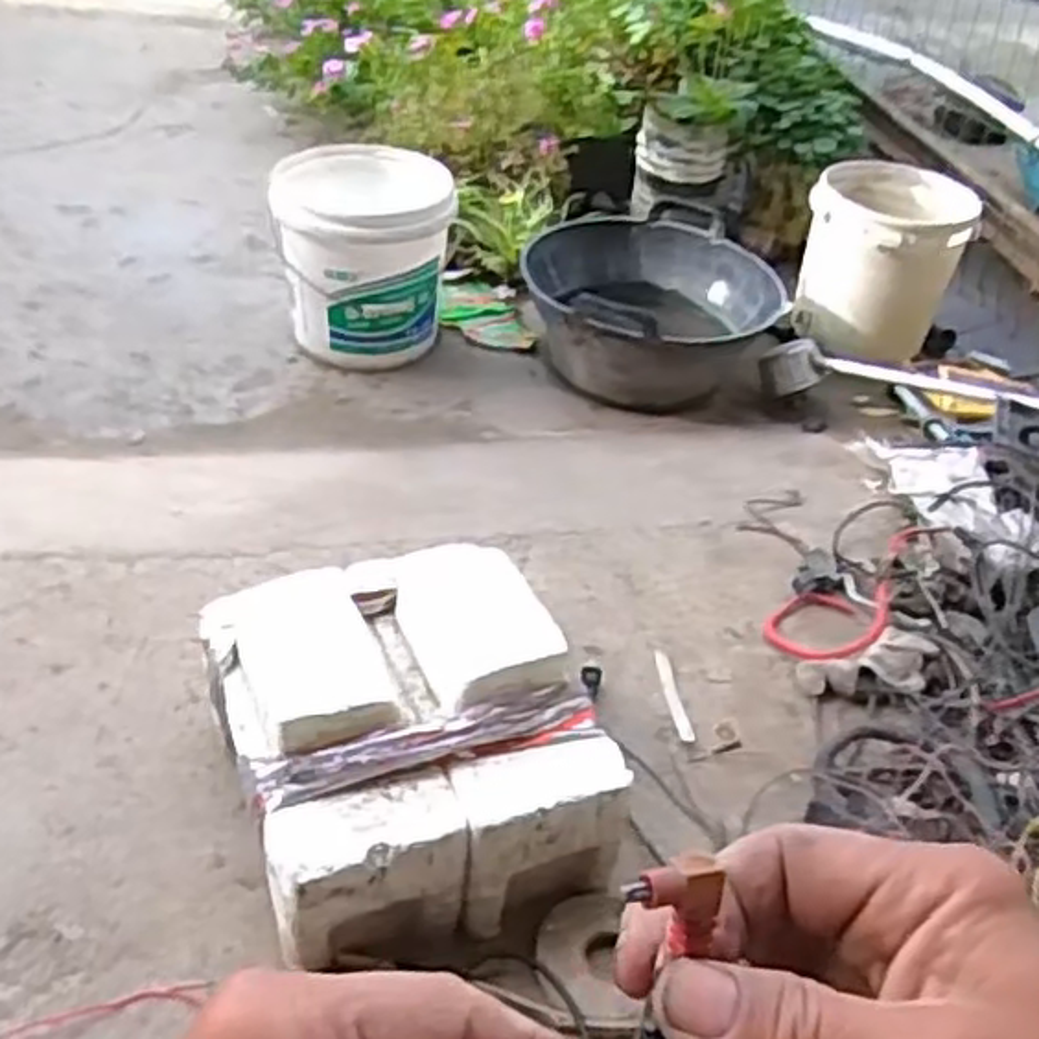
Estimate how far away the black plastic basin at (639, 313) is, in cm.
161.6
